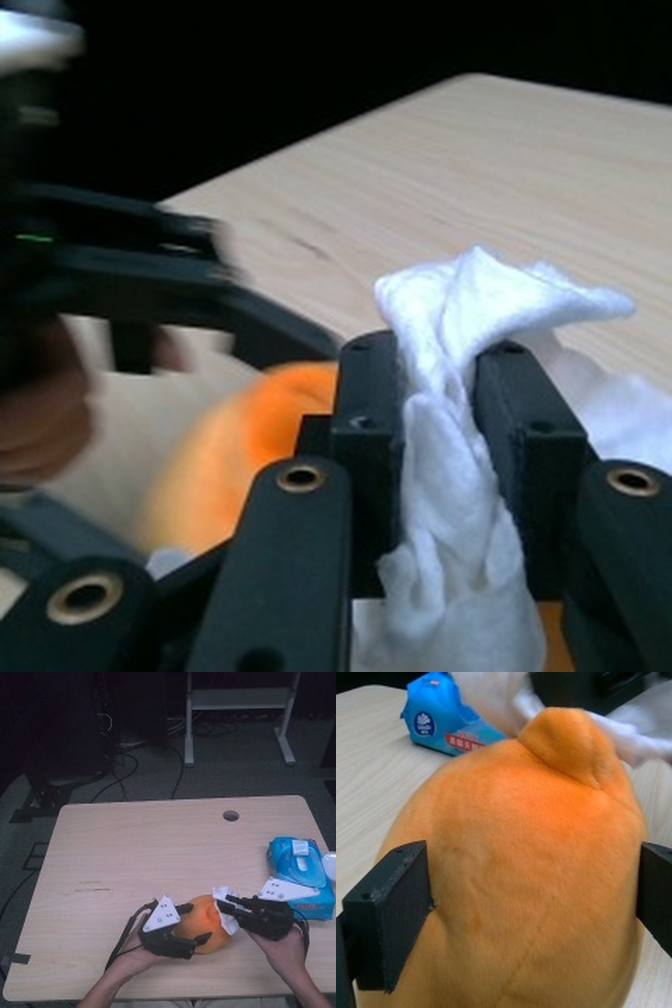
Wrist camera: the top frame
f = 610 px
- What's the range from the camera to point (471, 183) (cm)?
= 45.7
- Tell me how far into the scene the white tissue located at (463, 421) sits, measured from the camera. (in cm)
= 8.9
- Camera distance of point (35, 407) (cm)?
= 18.6
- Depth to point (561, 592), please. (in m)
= 0.075
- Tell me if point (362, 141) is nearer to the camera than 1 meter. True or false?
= True.
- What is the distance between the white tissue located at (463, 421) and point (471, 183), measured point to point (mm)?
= 399
